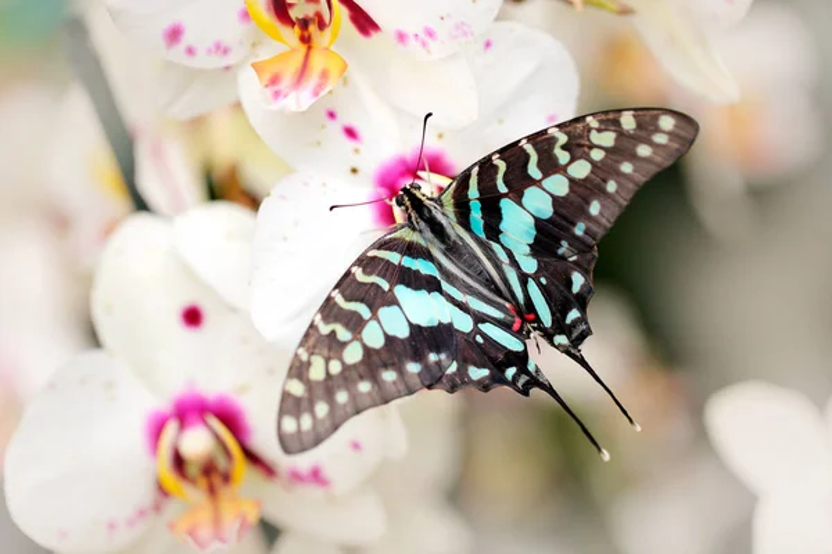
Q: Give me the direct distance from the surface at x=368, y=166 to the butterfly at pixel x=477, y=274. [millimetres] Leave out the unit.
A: 22
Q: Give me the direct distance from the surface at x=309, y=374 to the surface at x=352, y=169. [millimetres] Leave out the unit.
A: 35
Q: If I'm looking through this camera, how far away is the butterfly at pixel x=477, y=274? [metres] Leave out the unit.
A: 0.232
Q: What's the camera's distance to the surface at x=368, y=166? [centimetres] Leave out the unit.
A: 23.4
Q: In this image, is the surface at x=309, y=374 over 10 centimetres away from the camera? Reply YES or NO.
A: YES.
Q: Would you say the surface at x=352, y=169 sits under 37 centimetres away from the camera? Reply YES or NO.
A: YES.
